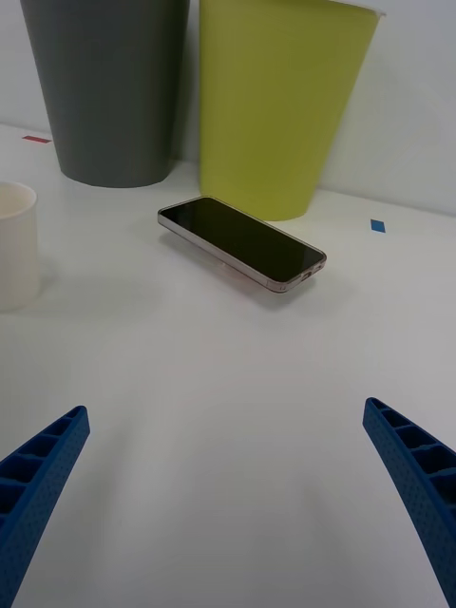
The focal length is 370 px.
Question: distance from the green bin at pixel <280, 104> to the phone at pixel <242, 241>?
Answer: 16.3 centimetres

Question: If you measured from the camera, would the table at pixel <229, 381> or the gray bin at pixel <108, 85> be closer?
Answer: the table

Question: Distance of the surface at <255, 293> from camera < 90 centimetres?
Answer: yes

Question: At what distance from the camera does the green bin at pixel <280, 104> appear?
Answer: 39.0 centimetres

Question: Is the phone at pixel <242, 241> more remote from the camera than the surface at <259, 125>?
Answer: no

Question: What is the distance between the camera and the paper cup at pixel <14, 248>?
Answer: 27.2 centimetres

